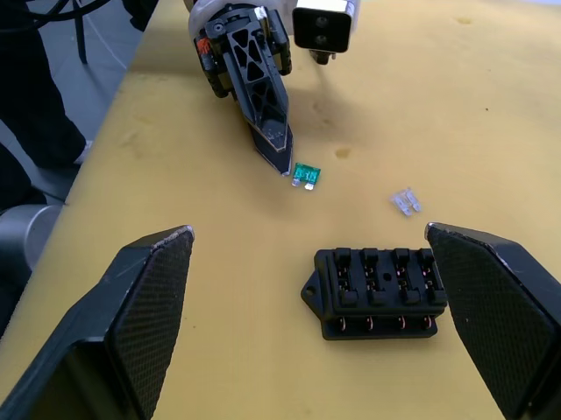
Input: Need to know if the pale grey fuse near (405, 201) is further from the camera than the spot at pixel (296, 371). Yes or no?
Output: yes
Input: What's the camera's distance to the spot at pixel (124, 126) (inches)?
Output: approximately 10 in
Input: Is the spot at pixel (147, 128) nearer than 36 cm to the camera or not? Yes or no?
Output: yes
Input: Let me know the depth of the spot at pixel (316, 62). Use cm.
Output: approximately 33 cm
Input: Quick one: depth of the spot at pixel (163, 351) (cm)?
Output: approximately 8 cm
